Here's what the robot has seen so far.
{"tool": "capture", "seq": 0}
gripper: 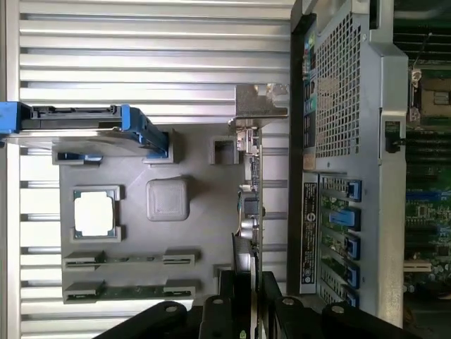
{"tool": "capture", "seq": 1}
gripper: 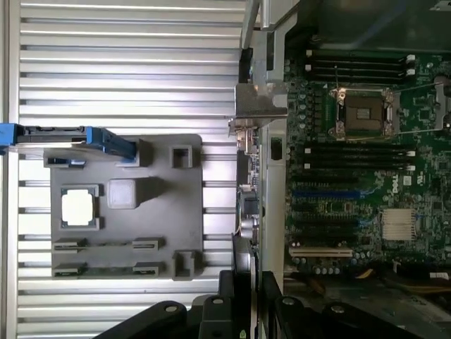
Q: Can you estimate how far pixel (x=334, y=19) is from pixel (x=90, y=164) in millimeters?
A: 378 millimetres
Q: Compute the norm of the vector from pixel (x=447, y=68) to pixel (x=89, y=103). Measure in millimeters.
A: 532 millimetres
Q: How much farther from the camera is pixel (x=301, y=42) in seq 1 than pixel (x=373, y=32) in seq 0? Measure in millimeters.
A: 192 millimetres
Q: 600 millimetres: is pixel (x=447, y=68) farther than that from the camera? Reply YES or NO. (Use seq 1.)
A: NO
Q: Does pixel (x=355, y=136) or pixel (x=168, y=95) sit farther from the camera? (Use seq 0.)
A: pixel (x=168, y=95)
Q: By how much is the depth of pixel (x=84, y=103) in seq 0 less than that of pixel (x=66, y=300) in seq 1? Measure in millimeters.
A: 72 millimetres
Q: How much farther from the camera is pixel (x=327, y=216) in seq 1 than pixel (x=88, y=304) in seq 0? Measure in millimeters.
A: 63 millimetres
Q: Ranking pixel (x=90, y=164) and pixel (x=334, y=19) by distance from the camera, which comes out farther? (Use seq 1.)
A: pixel (x=90, y=164)
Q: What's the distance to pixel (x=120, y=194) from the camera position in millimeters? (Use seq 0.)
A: 323 millimetres
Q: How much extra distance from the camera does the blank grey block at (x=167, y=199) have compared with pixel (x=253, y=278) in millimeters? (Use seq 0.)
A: 61 millimetres
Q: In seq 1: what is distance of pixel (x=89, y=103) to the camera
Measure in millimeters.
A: 411 millimetres
